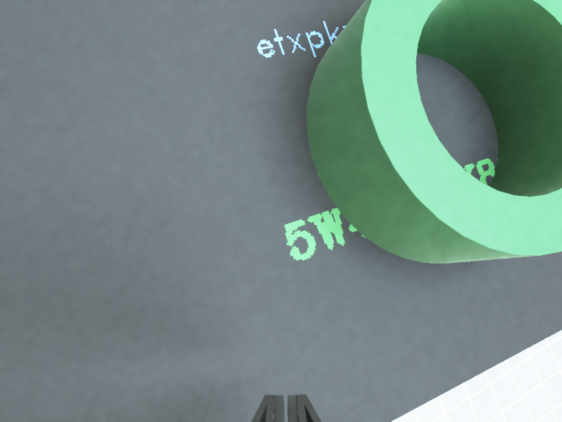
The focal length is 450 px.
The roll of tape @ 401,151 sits 8.1 centimetres from the gripper's fingertips.
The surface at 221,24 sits 14.2 centimetres from the gripper's fingertips.
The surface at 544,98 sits 16.0 centimetres from the gripper's fingertips.
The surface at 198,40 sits 13.5 centimetres from the gripper's fingertips.
